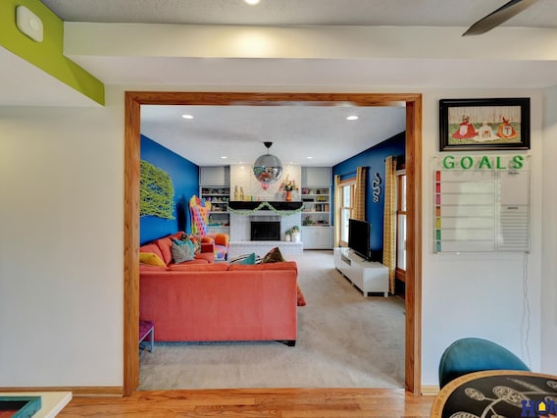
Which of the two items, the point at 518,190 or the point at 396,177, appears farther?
the point at 396,177

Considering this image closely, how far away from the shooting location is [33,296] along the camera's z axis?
199cm

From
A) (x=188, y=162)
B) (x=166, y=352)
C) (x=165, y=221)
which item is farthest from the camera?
(x=188, y=162)

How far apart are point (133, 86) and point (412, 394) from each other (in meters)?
3.16

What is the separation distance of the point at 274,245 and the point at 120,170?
590 centimetres

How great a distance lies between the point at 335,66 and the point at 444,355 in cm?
176

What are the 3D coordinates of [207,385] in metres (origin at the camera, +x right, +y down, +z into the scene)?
(-0.58, 1.44, 2.23)

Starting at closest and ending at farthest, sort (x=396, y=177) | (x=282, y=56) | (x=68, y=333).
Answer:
1. (x=282, y=56)
2. (x=68, y=333)
3. (x=396, y=177)

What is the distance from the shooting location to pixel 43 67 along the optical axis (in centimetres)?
151

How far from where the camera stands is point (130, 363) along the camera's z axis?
2057 mm

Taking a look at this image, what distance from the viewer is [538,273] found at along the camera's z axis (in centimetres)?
218

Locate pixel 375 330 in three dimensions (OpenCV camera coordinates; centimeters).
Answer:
(112, 141, 326)

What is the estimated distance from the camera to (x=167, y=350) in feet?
8.95

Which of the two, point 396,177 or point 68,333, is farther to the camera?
point 396,177

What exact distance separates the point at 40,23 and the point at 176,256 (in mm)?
3783

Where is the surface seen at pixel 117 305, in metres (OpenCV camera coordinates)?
(-1.21, 0.72, 2.03)

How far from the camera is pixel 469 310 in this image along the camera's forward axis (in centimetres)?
219

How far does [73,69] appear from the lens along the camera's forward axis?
1.72 m

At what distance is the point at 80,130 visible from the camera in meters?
2.01

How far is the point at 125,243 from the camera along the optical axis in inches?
79.6

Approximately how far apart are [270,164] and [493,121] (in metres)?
2.80

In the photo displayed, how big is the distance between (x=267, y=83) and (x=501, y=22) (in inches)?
53.2

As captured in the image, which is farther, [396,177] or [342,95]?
[396,177]
